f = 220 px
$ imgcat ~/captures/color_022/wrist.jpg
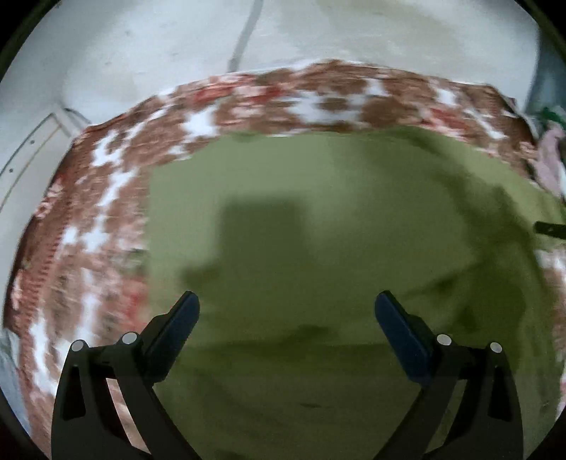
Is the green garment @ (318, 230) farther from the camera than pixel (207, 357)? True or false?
true

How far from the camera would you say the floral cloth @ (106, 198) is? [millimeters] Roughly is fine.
approx. 339 mm

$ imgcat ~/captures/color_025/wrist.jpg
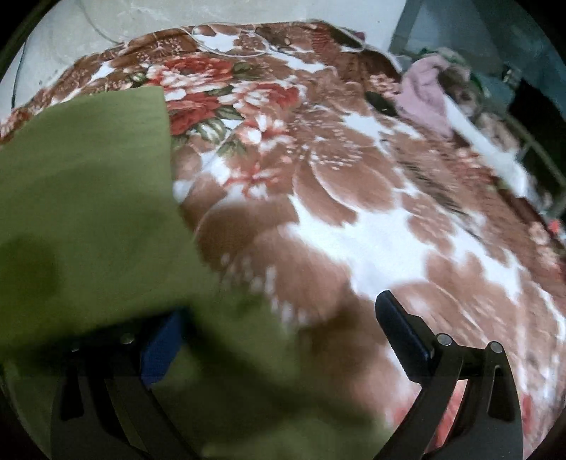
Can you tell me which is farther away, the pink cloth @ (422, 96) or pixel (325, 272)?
the pink cloth @ (422, 96)

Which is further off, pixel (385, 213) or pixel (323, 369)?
pixel (385, 213)

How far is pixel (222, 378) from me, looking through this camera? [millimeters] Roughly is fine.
approx. 84 mm

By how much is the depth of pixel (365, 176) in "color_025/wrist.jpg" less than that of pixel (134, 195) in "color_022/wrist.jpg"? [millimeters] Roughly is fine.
127 mm

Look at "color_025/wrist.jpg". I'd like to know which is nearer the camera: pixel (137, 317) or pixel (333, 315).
pixel (137, 317)

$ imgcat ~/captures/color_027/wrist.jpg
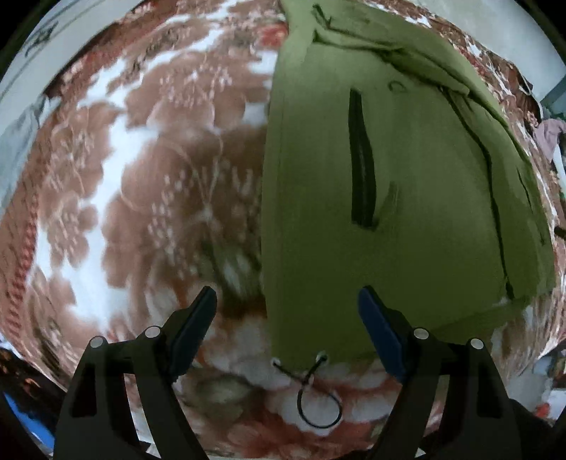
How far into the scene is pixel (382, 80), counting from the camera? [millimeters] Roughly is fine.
approx. 231 mm

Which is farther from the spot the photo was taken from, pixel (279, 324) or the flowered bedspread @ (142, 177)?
the flowered bedspread @ (142, 177)

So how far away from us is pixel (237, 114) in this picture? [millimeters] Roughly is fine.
approx. 182 mm

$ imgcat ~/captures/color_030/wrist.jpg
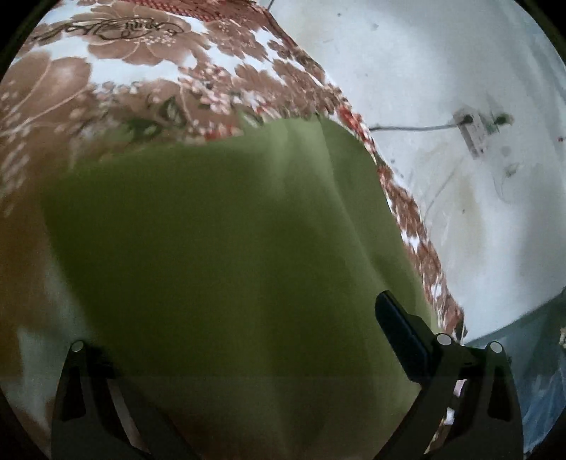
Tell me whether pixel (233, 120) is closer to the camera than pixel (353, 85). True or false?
true

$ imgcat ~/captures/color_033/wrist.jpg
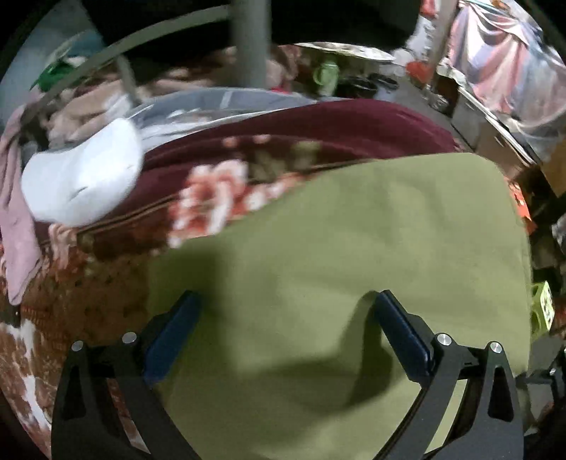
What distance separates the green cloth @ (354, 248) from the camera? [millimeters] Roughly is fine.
approx. 127 mm

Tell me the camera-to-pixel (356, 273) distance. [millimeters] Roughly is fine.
approx. 121 mm

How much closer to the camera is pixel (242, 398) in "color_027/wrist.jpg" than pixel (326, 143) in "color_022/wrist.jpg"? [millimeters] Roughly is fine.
199 mm

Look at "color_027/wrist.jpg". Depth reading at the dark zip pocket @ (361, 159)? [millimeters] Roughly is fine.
approx. 175 mm

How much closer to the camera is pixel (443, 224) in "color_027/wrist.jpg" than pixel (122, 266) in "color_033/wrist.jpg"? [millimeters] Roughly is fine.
31 mm

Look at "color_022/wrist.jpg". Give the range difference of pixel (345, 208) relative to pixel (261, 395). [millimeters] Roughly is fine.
approx. 112 mm

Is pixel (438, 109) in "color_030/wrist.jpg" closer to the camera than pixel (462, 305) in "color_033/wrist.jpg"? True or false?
false

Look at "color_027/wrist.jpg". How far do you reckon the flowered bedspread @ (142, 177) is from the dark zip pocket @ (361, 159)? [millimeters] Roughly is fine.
approx. 192 mm

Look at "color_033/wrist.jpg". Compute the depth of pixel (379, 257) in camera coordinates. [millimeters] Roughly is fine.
approx. 125 mm

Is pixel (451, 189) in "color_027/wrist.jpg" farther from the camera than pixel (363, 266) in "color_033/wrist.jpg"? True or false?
true

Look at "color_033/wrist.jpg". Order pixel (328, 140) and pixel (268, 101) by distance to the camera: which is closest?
pixel (328, 140)

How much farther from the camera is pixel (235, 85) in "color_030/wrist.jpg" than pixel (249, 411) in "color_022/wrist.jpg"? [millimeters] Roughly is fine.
64 mm

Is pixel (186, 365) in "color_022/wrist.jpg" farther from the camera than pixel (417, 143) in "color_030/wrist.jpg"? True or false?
false

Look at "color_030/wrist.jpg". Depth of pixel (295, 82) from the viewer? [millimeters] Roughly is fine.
approx. 419 mm

